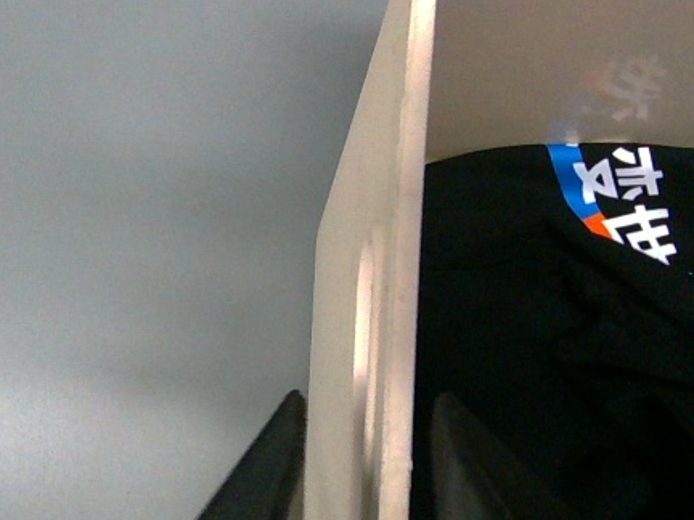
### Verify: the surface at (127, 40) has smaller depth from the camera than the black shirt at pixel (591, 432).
no

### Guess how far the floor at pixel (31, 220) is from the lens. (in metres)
0.277m

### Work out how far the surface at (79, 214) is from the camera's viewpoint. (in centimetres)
28.1cm

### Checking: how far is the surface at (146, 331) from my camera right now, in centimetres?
27.4cm

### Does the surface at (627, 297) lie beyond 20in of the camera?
no

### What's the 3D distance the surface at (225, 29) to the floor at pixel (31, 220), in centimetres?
12.7cm

